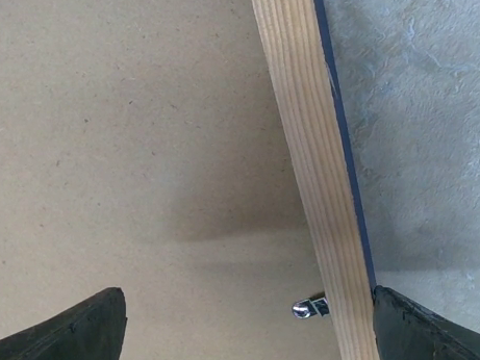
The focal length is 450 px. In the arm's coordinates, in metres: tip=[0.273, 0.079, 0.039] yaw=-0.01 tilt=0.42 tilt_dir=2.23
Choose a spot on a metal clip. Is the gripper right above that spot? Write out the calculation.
Metal clip: at (310, 307)
Spot straight below the gripper: (267, 255)
Offset right in the image ≈ 0.018 m
Offset up in the image ≈ -0.020 m
Image right, in the arm's axes = (cos(yaw), sin(yaw)) = (cos(-0.01), sin(-0.01)) = (1.000, -0.010)
Image up, in the arm's axes = (-sin(yaw), cos(yaw)) = (0.010, 1.000)
Move = offset right × image right + offset up × image up = 0.018 × (1.000, -0.010) + (-0.020) × (0.010, 1.000) = (0.018, -0.020) m
Target = tip + move = (0.273, 0.079) + (0.018, -0.020) = (0.291, 0.059) m
Length of the move = √(0.018² + (-0.020)²) = 0.027 m
Lined up (within 0.02 m)? 0.027 ≥ 0.02, so no
